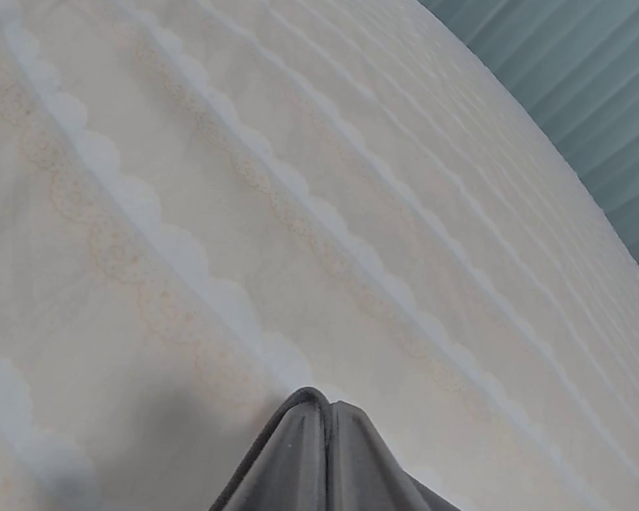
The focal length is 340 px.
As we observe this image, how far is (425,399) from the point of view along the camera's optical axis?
0.504 ft

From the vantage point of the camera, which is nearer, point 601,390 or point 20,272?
point 20,272

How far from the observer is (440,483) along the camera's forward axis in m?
0.13

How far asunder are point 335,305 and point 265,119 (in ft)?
0.38

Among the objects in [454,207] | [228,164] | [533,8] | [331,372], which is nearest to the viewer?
[331,372]

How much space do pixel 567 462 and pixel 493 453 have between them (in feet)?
0.34

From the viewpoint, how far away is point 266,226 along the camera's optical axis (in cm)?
15.3

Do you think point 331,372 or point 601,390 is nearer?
point 331,372

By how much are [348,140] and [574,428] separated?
0.29m

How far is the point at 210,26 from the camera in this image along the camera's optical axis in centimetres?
20.7

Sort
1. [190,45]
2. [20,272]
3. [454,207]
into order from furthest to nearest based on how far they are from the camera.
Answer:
[454,207] → [190,45] → [20,272]

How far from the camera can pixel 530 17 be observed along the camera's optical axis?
38.51 inches

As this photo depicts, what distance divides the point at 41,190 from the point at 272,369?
0.361 feet

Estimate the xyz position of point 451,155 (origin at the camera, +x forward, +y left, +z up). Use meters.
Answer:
(0.319, -0.134, 0.101)

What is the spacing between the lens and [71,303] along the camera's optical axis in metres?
0.09

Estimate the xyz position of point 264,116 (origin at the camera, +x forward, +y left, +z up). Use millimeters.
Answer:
(189, 33, 82)

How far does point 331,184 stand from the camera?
0.630 feet

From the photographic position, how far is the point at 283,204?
0.541ft

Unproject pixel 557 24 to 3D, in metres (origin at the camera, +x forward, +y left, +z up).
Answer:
(0.937, -0.907, 0.866)

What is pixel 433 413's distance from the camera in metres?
0.15

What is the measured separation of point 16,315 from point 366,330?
13.8cm

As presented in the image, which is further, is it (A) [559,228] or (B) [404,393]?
(A) [559,228]
